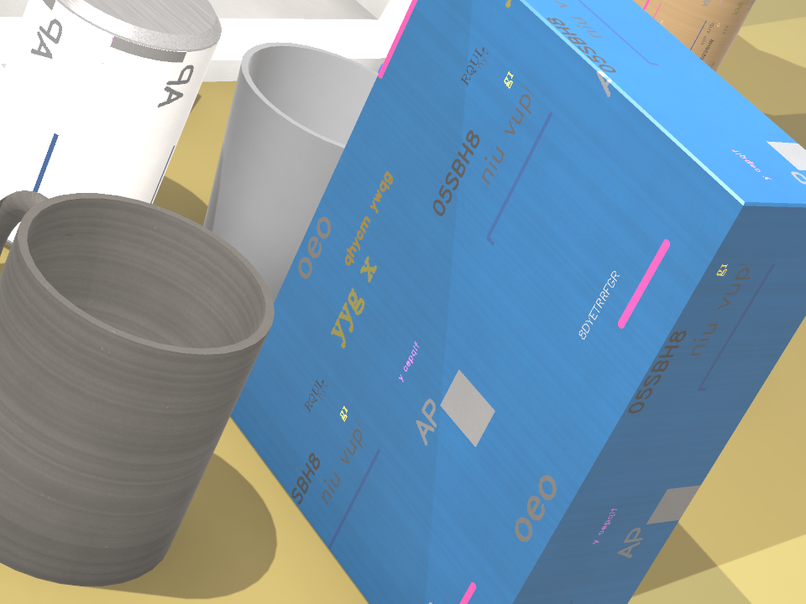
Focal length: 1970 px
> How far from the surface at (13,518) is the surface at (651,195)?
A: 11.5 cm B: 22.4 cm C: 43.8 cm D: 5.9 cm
B: 22.4 cm
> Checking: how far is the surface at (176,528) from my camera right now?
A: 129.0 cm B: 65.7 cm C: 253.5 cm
B: 65.7 cm
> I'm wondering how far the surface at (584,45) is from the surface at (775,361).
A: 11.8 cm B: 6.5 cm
A: 11.8 cm
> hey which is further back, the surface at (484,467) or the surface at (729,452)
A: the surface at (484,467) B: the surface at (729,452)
B: the surface at (729,452)
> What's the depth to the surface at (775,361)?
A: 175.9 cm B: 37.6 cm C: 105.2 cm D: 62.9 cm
D: 62.9 cm
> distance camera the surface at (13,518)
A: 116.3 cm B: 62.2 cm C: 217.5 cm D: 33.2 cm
B: 62.2 cm
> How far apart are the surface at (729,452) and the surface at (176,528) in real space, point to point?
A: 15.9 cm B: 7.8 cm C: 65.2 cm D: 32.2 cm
D: 32.2 cm
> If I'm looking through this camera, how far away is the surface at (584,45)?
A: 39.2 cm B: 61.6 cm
B: 61.6 cm
